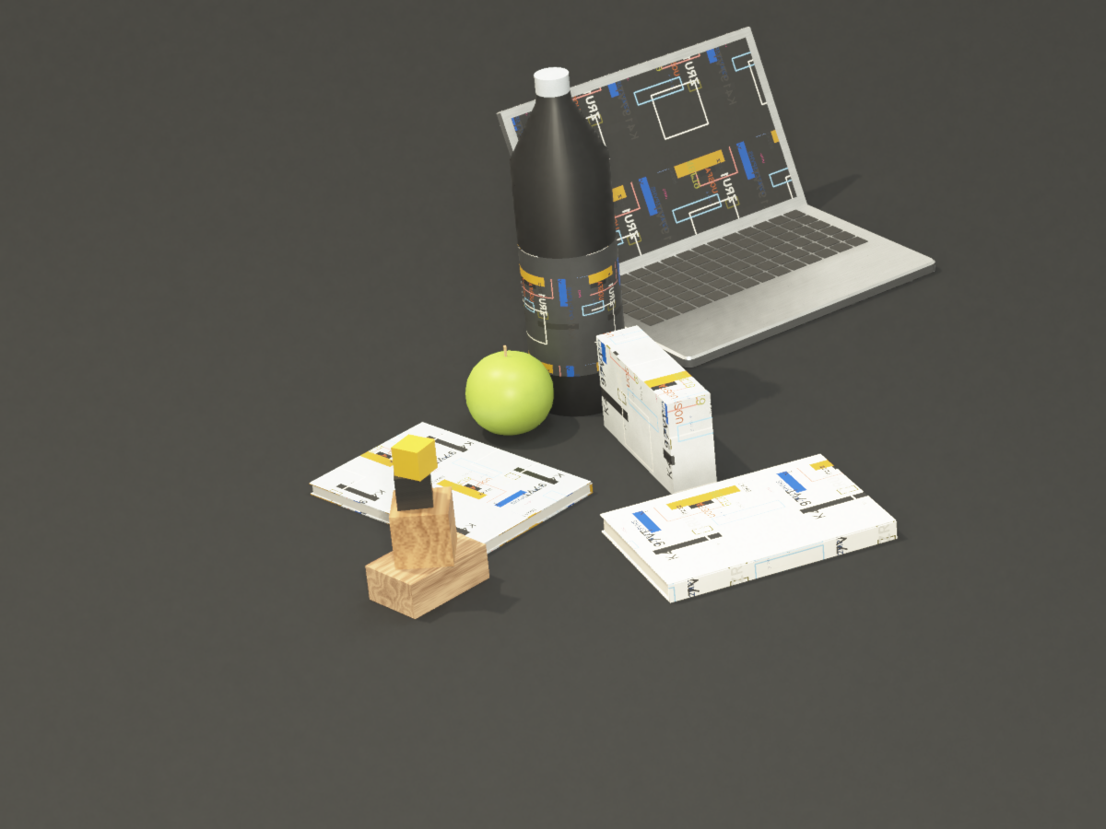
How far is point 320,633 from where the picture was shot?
2941 millimetres

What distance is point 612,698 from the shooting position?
2808 mm

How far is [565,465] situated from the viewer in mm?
3168

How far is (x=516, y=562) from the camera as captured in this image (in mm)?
3019

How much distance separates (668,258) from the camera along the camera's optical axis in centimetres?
351.3

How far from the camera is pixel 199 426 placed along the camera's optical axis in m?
3.303

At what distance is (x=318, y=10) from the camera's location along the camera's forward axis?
427.3 centimetres

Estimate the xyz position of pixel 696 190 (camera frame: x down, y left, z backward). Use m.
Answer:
(-0.219, -0.140, -3.542)

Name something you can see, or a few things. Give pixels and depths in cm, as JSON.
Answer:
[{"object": "book", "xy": [747, 527], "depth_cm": 300.2}]

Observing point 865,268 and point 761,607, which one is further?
point 865,268

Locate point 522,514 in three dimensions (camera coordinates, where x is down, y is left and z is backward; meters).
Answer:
(0.084, 0.026, -3.070)

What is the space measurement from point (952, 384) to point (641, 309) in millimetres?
332

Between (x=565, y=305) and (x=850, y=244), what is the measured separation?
41.5 centimetres

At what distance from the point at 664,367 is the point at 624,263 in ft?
1.292

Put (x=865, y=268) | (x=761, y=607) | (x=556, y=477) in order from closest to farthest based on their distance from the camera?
(x=761, y=607), (x=556, y=477), (x=865, y=268)

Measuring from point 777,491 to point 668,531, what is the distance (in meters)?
0.109

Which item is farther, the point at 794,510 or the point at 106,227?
the point at 106,227

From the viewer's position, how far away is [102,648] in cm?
294.9
